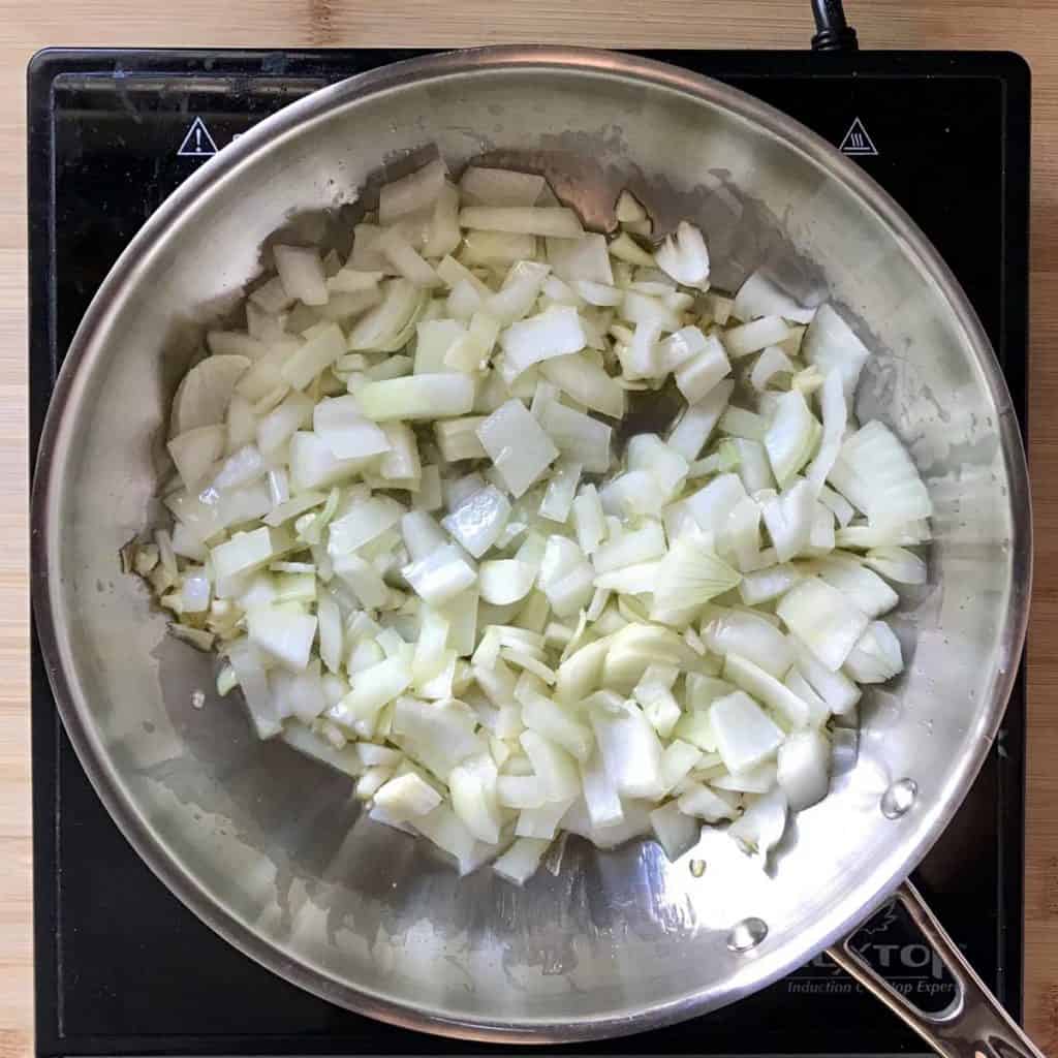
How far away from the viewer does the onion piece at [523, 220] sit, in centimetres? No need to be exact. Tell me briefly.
The z-distance from the camera to the onion piece at [523, 220] is 49 centimetres.
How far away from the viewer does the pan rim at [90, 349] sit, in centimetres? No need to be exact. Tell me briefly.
The z-distance from the camera to the pan rim at [90, 349] is 43 centimetres.
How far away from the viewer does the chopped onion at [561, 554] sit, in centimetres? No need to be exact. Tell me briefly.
The z-distance from the camera to the chopped onion at [561, 554] is 49 centimetres.
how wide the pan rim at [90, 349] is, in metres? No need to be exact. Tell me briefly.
The true width of the pan rim at [90, 349] is 0.26 metres.
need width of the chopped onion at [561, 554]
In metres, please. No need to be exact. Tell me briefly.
The real width of the chopped onion at [561, 554] is roughly 0.22 metres.
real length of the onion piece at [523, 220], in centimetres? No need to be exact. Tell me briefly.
The actual length of the onion piece at [523, 220] is close to 3 centimetres.
